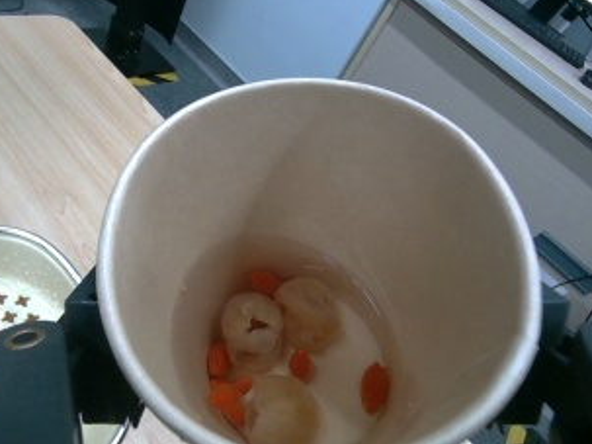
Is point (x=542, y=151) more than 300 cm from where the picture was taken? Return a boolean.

False

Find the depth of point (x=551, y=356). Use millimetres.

72

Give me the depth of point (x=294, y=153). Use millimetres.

105

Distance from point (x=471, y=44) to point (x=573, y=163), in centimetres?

41.8

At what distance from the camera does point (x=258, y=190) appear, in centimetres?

11.3

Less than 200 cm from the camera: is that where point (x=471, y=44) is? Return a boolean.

True

